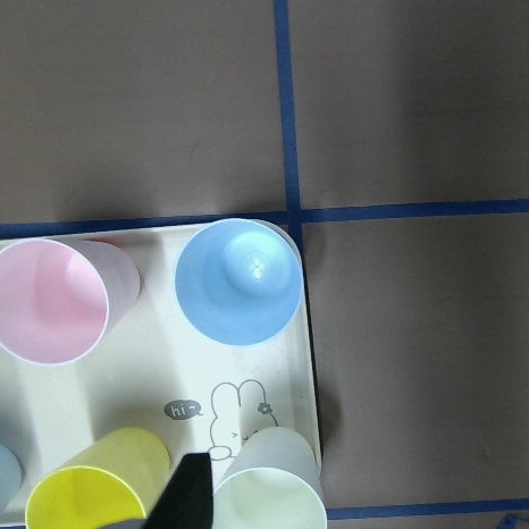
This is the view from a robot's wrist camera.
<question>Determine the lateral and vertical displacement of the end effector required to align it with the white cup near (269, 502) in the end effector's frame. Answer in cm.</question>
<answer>Move 6.5cm to the left and 14.3cm down.</answer>
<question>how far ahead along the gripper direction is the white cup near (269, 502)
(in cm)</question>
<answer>I'd say 22.7cm.</answer>
